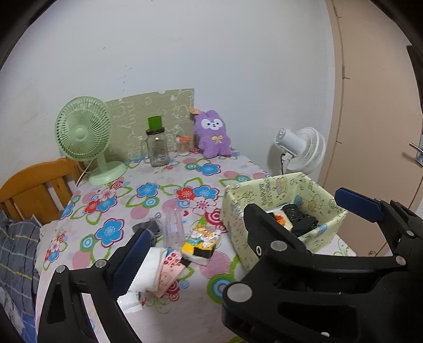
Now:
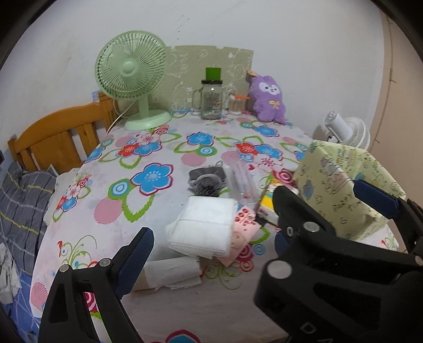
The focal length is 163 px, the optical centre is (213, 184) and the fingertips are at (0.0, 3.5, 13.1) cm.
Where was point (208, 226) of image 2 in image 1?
[141, 271]
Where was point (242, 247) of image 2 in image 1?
[169, 283]
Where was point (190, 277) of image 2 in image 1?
[134, 305]
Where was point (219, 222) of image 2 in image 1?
[149, 267]
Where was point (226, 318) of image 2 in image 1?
[161, 333]
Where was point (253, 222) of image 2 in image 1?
[178, 263]
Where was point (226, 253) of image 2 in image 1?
[154, 289]
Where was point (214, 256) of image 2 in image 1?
[147, 290]
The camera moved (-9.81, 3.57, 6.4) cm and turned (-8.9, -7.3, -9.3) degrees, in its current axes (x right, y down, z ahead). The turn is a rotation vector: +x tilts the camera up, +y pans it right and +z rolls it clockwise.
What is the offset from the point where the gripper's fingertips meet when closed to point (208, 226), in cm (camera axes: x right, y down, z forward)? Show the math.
Same point in image 1: (141, 271)
Lens distortion: too large to triangulate
Depth: about 18.2 cm
Right of the camera = (x - centre x) * depth / focal length = (208 - 213) * 18.2 / 163 = -0.6 cm
Down from the camera = (y - centre y) * depth / focal length = (226 - 184) * 18.2 / 163 = 4.7 cm
Offset = (right, down, depth) - fingertips = (-0.6, 4.7, 18.2) - (0.0, 3.5, 13.1) = (-0.6, 1.2, 5.1) cm
Between the fingers? no
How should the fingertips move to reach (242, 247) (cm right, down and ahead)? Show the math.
Same point in image 1: (169, 283)
Lens distortion: too large to triangulate
Depth: about 18.5 cm
Right of the camera: about 3.5 cm
Down from the camera: about 7.6 cm
Offset = (right, down, depth) - fingertips = (3.5, 7.6, 18.5) - (0.0, 3.5, 13.1) = (3.5, 4.1, 5.4) cm
Between the fingers? no
